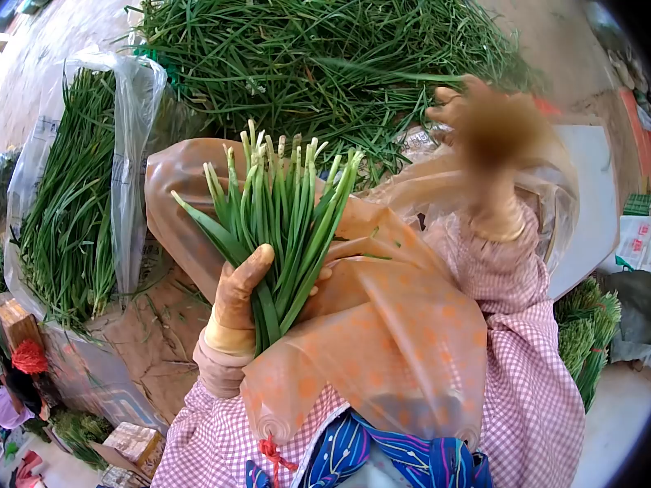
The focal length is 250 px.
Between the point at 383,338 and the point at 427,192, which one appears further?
the point at 427,192

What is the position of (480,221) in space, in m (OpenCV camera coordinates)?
(0.162, -0.023, 0.225)

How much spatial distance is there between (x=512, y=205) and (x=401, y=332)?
0.16 metres

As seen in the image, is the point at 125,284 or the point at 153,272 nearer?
the point at 125,284

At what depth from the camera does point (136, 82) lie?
0.27 metres

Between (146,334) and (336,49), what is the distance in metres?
1.10

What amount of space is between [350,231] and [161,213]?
0.789 ft

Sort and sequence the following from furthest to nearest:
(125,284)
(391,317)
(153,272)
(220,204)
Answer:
(153,272) > (125,284) > (220,204) > (391,317)

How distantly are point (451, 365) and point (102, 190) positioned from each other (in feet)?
1.87

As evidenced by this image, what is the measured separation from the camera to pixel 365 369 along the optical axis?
16.1 cm

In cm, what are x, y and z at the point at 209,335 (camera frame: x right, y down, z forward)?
(-12.4, 10.0, 23.7)

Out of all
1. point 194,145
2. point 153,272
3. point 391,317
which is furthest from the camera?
point 153,272

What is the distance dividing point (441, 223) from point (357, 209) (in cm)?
15.9

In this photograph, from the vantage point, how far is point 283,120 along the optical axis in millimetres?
568

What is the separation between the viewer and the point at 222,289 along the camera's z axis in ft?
0.71

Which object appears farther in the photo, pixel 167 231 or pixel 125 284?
pixel 125 284

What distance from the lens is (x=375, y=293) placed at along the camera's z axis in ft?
0.70

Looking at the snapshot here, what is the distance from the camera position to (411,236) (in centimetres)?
33.3

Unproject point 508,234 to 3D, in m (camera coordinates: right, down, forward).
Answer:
(0.179, -0.009, 0.197)

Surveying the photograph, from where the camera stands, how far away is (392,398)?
6.04 inches

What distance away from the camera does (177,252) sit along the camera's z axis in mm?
259

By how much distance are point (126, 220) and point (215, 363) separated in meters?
0.28

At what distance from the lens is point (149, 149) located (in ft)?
1.11
